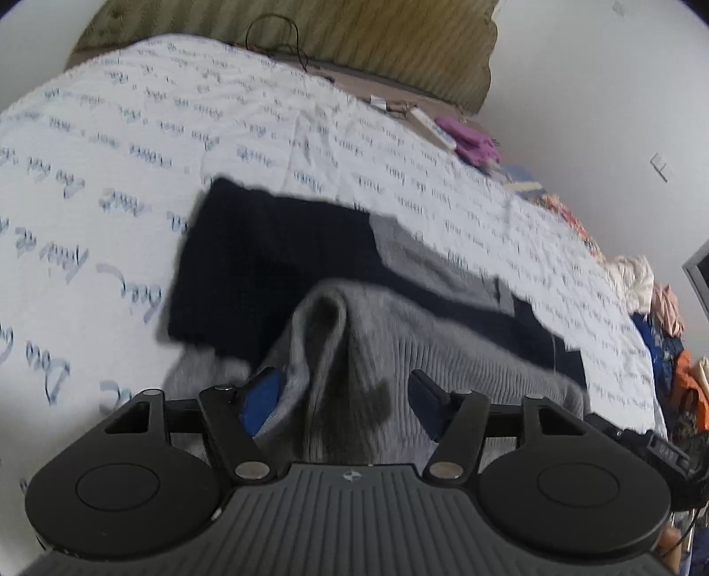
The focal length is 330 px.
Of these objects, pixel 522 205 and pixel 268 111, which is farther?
pixel 522 205

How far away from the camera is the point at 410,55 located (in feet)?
3.450

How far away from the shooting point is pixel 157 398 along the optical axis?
0.273 feet

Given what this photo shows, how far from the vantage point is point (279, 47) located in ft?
2.389

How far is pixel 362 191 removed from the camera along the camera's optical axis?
0.373 m

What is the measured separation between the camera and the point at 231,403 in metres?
0.090

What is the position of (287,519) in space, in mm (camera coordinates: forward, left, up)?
(48, 11, -39)

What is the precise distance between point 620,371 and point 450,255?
18.99 inches

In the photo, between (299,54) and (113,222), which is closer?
(113,222)

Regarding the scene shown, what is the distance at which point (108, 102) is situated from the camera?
0.250 meters

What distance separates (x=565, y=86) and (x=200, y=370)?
229.5 cm

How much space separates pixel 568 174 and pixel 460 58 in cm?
98.9

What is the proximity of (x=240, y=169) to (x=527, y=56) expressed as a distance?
7.223 ft

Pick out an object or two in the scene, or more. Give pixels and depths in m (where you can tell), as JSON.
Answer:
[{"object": "dark navy garment", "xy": [265, 262], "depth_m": 0.217}, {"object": "white bedspread", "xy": [111, 146], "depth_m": 0.222}, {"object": "grey sweater", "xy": [354, 346]}]

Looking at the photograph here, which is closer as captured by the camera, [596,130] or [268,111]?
[268,111]

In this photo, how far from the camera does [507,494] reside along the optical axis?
52 millimetres

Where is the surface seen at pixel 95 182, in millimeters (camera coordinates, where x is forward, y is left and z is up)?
(195, 206, 92)

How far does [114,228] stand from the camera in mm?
187
